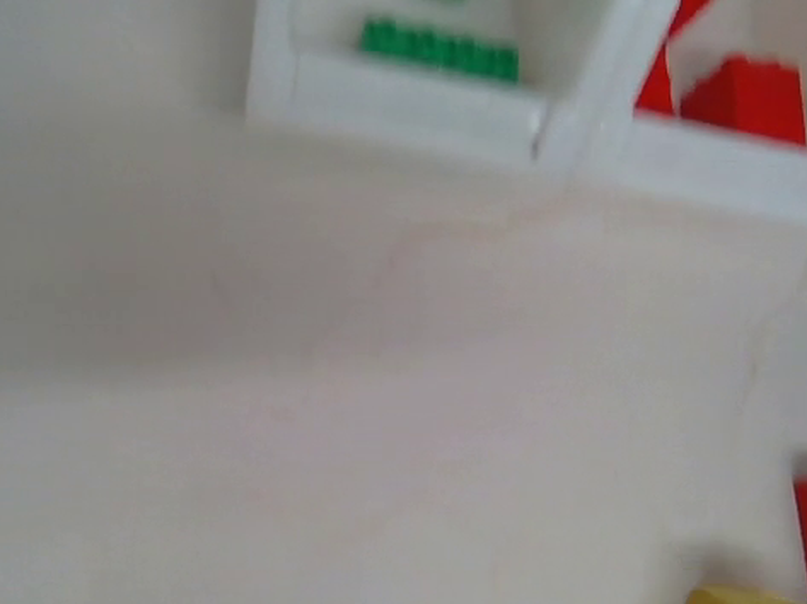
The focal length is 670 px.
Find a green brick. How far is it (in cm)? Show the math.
Location: (398, 41)
Endpoints: (362, 32), (518, 68)
Size in the image = sqrt((518 - 362)^2 + (68 - 32)^2) = 160 px
Physical size: about 6.3 cm
Depth = focal length * physical size / size in the image = 670 * 6.3 / 160 = 26.4 cm
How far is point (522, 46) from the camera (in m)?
0.272
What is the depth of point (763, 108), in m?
0.268
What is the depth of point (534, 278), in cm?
27.2
